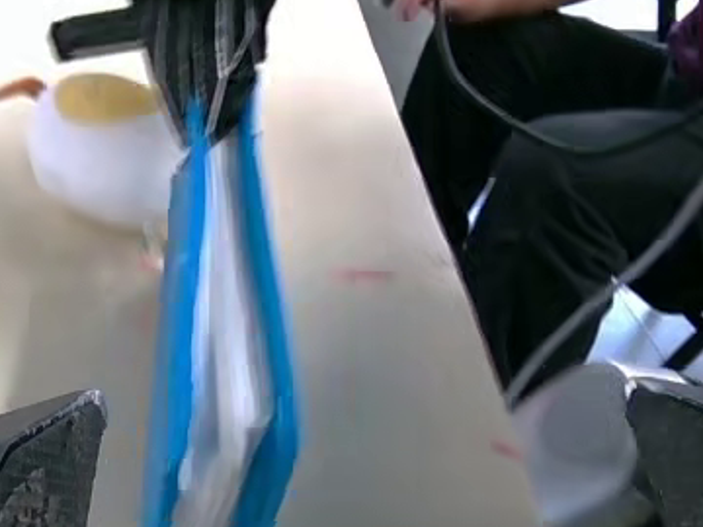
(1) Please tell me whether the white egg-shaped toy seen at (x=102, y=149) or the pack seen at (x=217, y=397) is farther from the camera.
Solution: the white egg-shaped toy
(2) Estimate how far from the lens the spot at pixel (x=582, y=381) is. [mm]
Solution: 453 mm
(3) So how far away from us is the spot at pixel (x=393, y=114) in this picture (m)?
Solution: 0.433 m
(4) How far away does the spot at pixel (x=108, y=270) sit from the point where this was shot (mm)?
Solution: 289 mm
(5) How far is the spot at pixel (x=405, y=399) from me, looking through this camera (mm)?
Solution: 245 mm
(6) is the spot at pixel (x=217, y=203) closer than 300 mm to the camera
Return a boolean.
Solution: true
